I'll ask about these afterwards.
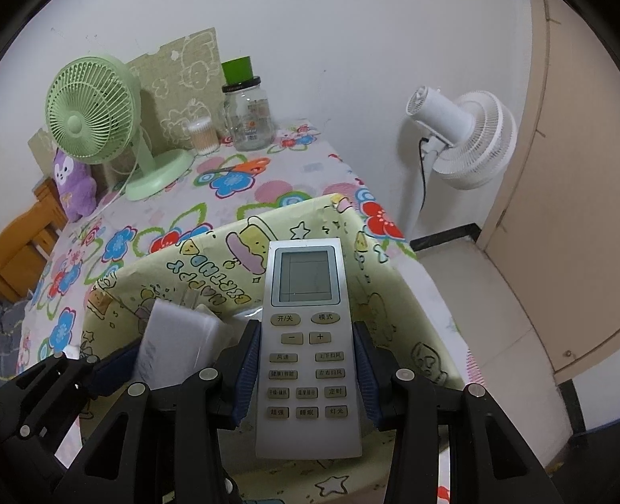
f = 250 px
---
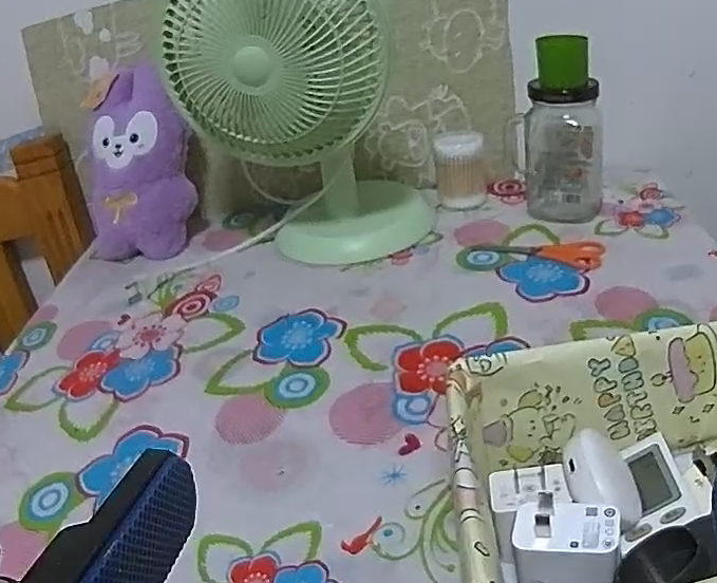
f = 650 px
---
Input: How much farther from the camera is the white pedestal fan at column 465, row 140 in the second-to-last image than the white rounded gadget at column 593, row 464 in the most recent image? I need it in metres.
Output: 0.178 meters.
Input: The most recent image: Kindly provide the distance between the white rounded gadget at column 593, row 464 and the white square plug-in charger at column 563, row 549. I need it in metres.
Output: 0.047 meters.
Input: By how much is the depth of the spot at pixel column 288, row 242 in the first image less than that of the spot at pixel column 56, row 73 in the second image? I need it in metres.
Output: 0.577 meters.
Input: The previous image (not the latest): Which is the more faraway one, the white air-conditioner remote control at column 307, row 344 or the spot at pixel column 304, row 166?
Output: The spot at pixel column 304, row 166.
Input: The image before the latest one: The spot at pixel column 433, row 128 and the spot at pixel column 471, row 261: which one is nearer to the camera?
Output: The spot at pixel column 433, row 128.
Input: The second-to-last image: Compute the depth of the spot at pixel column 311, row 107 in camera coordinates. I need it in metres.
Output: 0.529 meters.
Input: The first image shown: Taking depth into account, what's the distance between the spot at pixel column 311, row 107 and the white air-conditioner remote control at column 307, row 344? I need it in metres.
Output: 0.582 meters.
